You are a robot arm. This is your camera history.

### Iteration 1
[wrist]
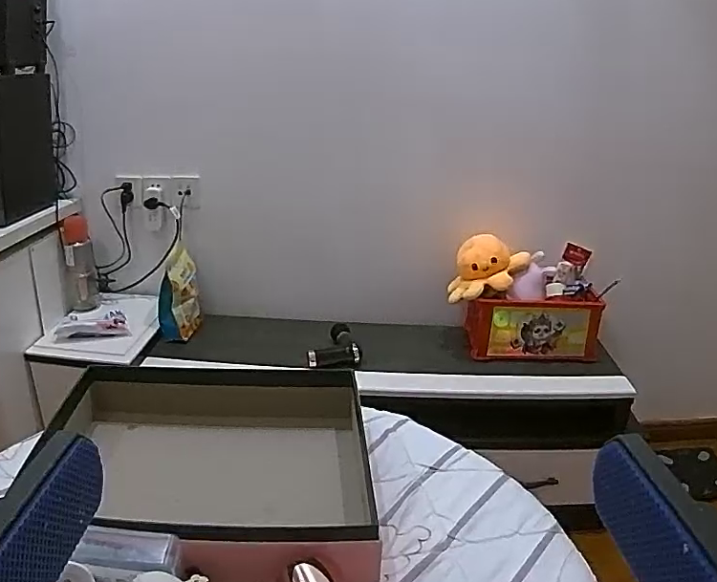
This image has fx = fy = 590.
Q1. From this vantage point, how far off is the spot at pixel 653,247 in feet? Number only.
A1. 5.1

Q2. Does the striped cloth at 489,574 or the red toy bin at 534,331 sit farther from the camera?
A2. red toy bin

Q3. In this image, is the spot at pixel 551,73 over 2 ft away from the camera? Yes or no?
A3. Yes.

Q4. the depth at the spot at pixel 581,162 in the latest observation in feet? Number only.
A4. 4.8


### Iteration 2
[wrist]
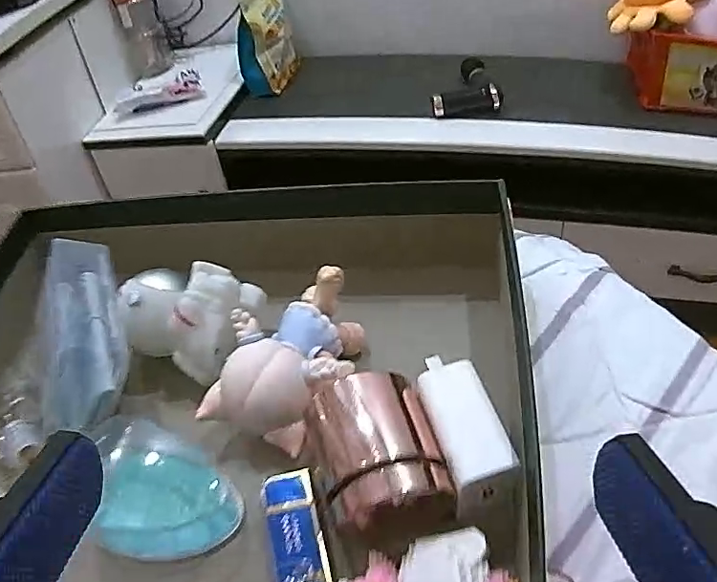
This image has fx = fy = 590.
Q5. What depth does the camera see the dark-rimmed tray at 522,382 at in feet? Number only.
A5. 0.7

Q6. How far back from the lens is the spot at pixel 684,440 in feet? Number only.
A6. 0.7

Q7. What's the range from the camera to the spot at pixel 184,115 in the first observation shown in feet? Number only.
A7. 4.8

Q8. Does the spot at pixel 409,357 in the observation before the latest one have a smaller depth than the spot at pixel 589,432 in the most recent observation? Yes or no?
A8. No.

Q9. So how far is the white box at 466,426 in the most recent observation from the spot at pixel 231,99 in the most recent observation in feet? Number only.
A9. 3.5

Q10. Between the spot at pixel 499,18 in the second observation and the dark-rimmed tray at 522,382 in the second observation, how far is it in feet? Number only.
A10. 3.7

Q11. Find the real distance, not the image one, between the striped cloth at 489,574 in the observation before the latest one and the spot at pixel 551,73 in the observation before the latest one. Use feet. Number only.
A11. 4.4

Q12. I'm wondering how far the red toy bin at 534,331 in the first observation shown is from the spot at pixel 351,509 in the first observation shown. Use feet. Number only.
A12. 3.4

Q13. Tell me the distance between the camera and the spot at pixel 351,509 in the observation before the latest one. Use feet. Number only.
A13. 1.5

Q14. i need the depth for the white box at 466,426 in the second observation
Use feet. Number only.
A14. 0.7

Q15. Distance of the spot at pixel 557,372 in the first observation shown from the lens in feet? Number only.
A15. 4.5

